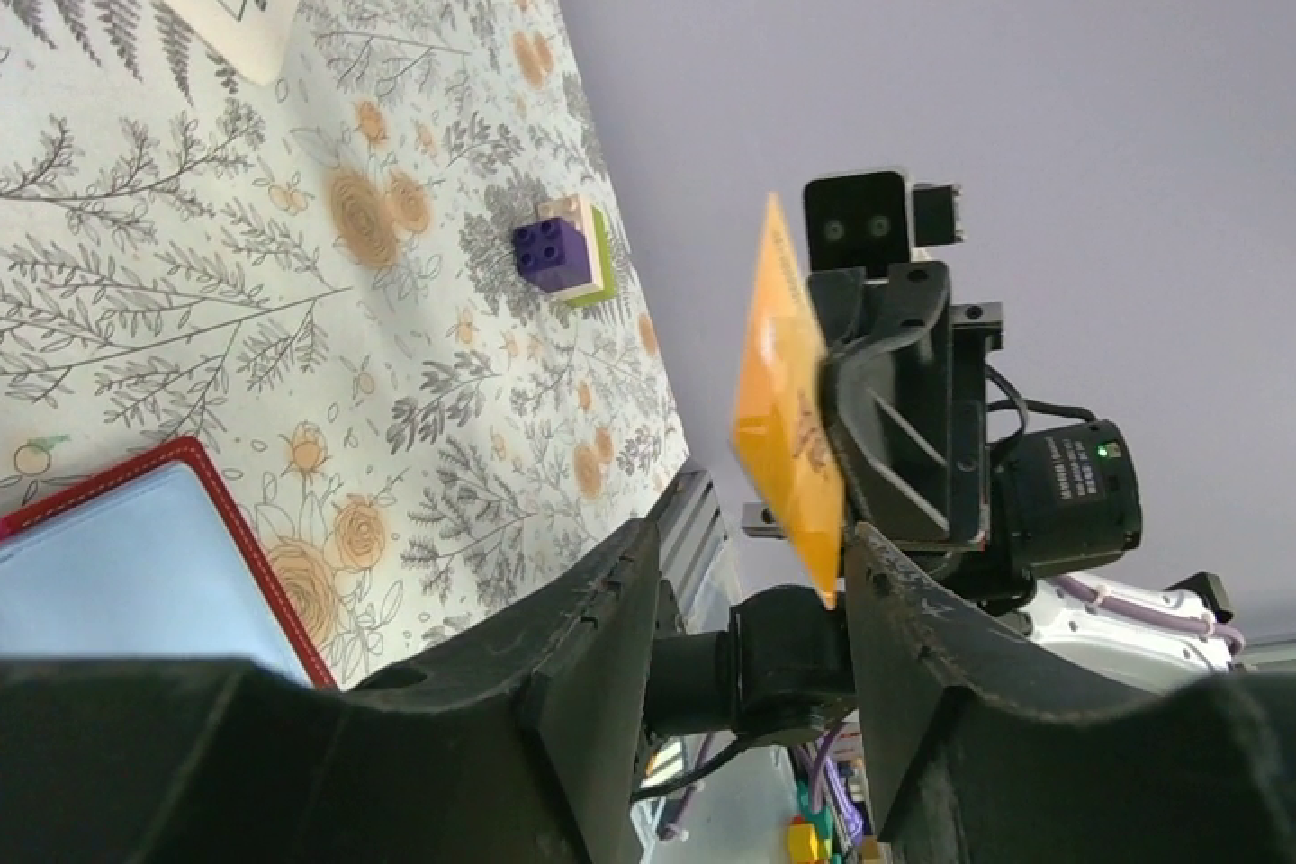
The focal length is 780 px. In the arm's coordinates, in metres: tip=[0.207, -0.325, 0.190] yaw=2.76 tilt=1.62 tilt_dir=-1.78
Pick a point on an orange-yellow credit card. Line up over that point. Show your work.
Orange-yellow credit card: pixel (783, 450)
Where the gripper would land: (746, 537)
Error right in the picture ≈ -0.009 m (measured in the arm's xy plane; from this camera angle, the point appears right of the landing spot)
Error up in the picture ≈ 0.010 m
Picture right, in the arm's axes = (cos(yaw), sin(yaw)) = (cos(2.76), sin(2.76)) = (-0.928, 0.372)
Picture up, in the arm's axes = (-sin(yaw), cos(yaw)) = (-0.372, -0.928)
Move = error right × picture right + error up × picture up = -0.009 × (-0.928, 0.372) + 0.010 × (-0.372, -0.928) = (0.005, -0.013) m
Target = tip + move = (0.207, -0.325) + (0.005, -0.013) = (0.212, -0.338) m
Length of the move = √(0.005² + (-0.013)²) = 0.014 m
Lined up before the move (within 0.02 m)? 0.014 < 0.02, so yes
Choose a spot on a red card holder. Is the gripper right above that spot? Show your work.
Red card holder: pixel (184, 450)
Where the gripper would land: (746, 537)
Error right in the picture ≈ -0.012 m
Error up in the picture ≈ 0.072 m
Picture right, in the arm's axes = (cos(yaw), sin(yaw)) = (cos(2.76), sin(2.76)) = (-0.928, 0.372)
Picture up, in the arm's axes = (-sin(yaw), cos(yaw)) = (-0.372, -0.928)
Move = error right × picture right + error up × picture up = -0.012 × (-0.928, 0.372) + 0.072 × (-0.372, -0.928) = (-0.016, -0.071) m
Target = tip + move = (0.207, -0.325) + (-0.016, -0.071) = (0.191, -0.396) m
Length of the move = √((-0.016)² + (-0.071)²) = 0.073 m
Lined up (within 0.02 m)? 0.073 ≥ 0.02, so no
